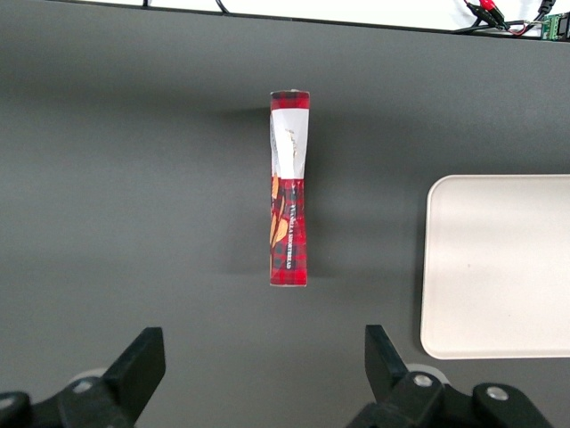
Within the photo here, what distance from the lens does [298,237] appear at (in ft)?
1.224

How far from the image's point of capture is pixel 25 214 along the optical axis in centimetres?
47.0

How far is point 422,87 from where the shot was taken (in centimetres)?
45.7

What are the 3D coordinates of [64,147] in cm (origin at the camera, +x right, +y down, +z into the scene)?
(-29.9, -9.5, 46.0)

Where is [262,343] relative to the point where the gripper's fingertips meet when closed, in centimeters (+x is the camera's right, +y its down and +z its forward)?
(-2.4, 12.9, 33.7)

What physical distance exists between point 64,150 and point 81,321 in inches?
9.49

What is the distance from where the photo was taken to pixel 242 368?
0.505m

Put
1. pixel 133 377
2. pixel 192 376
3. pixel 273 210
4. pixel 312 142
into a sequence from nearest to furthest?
pixel 133 377 < pixel 273 210 < pixel 312 142 < pixel 192 376

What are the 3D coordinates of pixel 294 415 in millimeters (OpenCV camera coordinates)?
(10, 294, 515)

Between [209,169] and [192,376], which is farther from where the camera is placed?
[192,376]

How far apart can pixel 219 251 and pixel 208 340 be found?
132mm

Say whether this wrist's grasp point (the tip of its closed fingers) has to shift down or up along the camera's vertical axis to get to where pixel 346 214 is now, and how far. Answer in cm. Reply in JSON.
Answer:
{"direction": "up", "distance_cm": 5.8}

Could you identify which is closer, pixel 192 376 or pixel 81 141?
pixel 81 141

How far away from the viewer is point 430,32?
17.70 inches

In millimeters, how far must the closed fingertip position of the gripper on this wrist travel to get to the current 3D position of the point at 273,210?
277

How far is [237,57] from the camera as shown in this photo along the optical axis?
44.9cm

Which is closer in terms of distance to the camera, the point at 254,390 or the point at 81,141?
the point at 81,141

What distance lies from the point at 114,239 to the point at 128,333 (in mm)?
138

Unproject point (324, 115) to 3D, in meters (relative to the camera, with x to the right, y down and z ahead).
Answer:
(0.049, -0.137, 0.460)

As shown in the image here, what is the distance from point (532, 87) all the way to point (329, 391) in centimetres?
50.9

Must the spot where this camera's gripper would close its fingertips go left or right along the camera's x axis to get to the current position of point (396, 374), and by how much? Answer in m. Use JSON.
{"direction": "right", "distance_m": 0.048}

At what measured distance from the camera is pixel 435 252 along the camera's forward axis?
484 millimetres

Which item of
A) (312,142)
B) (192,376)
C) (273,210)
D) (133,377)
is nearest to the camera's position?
(133,377)

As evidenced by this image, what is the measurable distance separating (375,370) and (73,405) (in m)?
0.099

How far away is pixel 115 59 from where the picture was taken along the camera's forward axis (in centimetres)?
44.7

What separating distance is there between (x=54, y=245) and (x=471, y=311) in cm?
59.8

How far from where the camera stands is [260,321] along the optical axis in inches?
19.51
